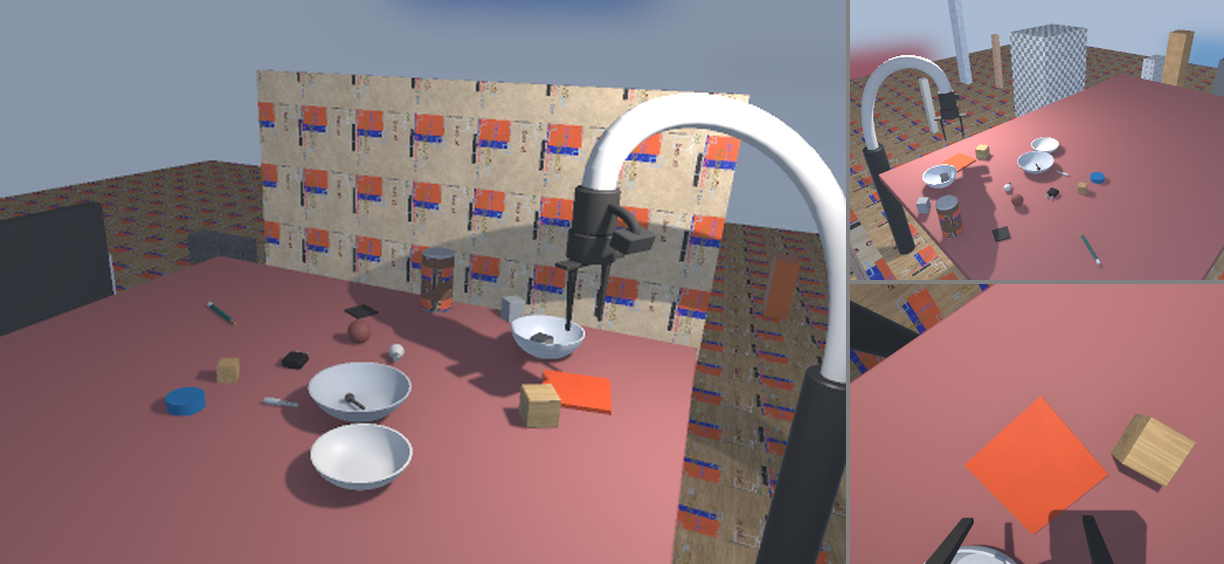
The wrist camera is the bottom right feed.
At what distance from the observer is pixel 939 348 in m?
0.258

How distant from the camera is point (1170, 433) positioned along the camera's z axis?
8.10 inches

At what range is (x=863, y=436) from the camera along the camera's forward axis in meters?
0.270

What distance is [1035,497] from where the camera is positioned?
0.258 metres

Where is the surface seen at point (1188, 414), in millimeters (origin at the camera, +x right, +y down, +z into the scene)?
(153, -8, 248)

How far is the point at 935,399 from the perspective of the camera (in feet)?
0.861

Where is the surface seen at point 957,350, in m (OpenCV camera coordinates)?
(-0.075, -0.066, 0.257)

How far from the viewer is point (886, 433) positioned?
26.9 cm

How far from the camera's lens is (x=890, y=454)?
27.0 cm

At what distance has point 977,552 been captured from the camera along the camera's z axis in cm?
22.8

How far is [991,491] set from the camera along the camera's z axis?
0.853 feet
